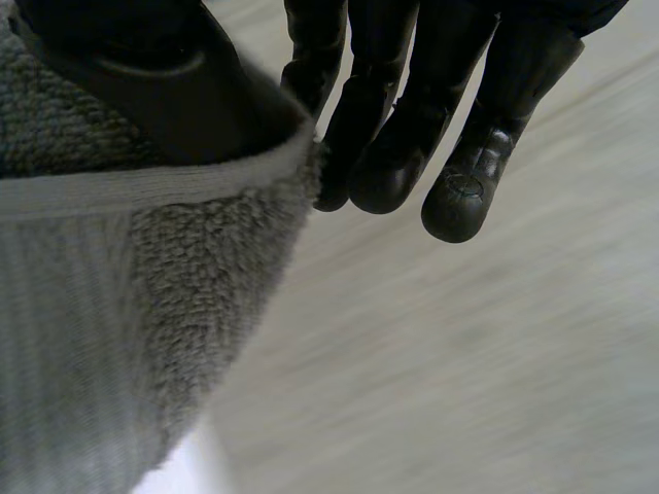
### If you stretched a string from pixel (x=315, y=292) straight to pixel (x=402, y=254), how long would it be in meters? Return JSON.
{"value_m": 0.133}

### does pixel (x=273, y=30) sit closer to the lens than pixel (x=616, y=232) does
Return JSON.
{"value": false}

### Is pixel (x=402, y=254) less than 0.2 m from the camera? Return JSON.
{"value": false}

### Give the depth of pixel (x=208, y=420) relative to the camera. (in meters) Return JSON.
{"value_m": 0.564}

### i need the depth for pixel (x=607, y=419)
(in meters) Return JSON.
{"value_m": 0.455}

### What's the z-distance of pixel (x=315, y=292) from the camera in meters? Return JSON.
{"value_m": 0.578}

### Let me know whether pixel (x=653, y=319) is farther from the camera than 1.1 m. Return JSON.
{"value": false}

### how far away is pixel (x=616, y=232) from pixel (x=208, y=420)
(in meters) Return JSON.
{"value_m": 0.592}

